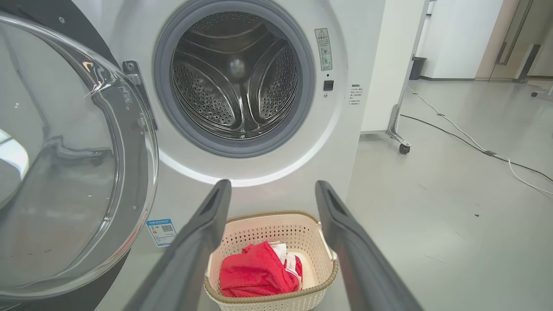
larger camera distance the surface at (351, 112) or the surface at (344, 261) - the surface at (351, 112)
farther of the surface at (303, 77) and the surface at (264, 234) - the surface at (264, 234)
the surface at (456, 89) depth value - 2461 millimeters
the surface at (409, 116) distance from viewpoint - 1650 millimeters
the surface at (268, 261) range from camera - 434 millimeters
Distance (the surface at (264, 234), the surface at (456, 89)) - 3027 millimeters
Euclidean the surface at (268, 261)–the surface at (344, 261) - 408 millimeters
